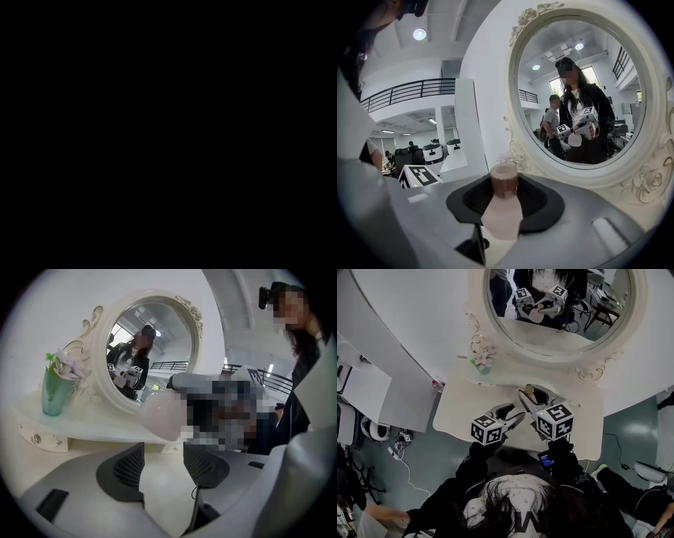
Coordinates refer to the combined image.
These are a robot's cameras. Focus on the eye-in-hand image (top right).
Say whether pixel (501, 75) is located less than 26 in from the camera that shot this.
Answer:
yes
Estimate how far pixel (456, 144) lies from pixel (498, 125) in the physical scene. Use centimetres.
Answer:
approximately 195.7 cm
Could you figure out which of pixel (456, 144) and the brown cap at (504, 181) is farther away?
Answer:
pixel (456, 144)
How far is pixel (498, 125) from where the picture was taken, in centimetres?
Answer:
approximately 53.5 cm
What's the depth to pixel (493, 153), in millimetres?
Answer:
approximately 721 mm
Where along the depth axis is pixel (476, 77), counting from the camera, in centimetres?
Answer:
approximately 81.6 cm
